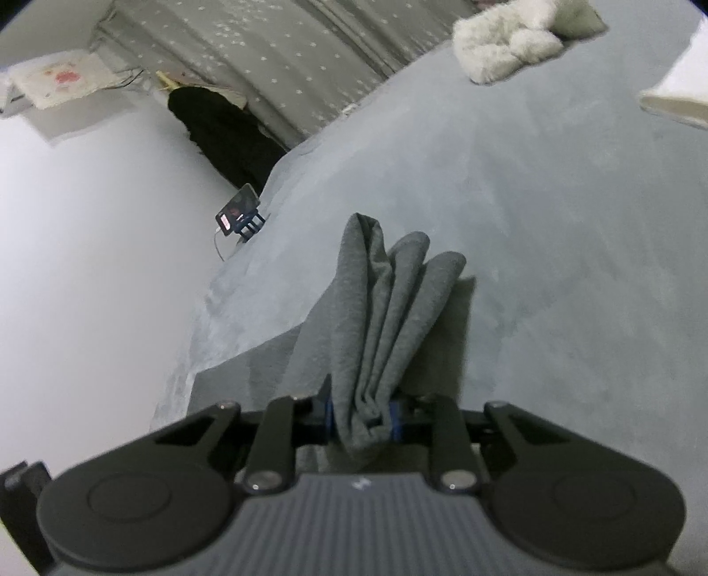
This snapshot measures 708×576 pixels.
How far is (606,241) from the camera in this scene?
140 millimetres

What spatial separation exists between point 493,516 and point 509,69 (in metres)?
0.531

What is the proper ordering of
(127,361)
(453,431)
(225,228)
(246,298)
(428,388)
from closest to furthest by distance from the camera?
1. (453,431)
2. (428,388)
3. (246,298)
4. (225,228)
5. (127,361)

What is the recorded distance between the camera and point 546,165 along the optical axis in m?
0.209

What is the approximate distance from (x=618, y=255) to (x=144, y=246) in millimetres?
1727

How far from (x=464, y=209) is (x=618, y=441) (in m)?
0.208

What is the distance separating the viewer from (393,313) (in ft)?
0.499

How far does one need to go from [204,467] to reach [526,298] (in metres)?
0.166

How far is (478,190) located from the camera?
9.98 inches

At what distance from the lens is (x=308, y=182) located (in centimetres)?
76.2

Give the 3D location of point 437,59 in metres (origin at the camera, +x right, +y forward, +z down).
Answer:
(0.244, 0.810, -0.784)

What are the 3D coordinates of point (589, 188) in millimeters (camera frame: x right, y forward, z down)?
(149, 166, -77)

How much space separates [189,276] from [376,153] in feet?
4.391

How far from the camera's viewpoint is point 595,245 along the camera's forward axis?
0.145 meters

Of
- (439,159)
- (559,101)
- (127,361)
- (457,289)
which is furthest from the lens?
(127,361)

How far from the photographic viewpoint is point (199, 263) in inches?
63.26

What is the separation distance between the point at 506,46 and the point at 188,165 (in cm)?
217.4

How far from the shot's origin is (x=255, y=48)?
168.9cm

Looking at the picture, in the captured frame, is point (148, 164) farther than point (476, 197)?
Yes

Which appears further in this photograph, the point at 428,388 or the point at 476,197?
the point at 476,197

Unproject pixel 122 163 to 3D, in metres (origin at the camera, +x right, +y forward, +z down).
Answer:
(-1.387, 1.398, -0.824)

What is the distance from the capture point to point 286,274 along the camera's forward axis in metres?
0.450
